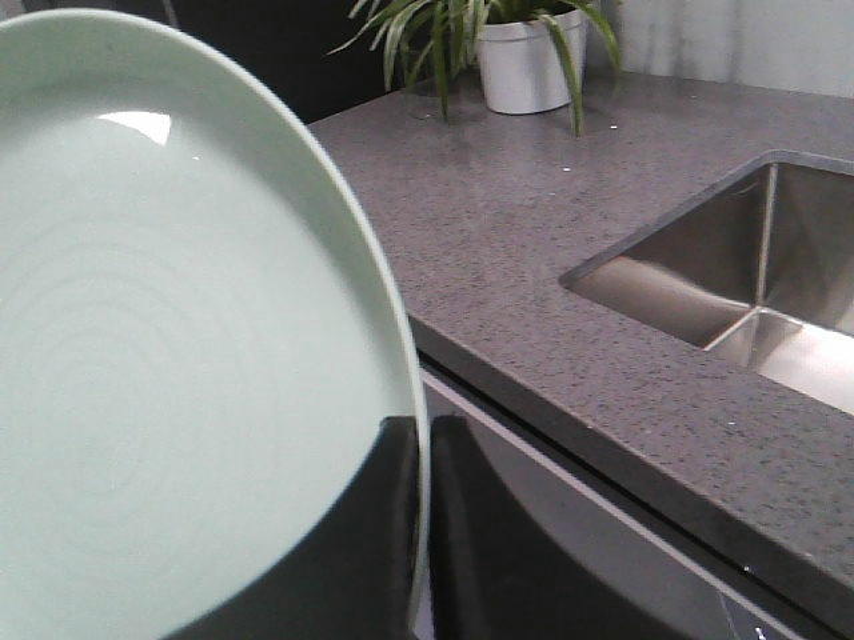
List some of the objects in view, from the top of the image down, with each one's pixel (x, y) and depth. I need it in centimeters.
1. green potted plant: [529, 54], 91.5 cm
2. stainless steel sink: [755, 271], 80.7 cm

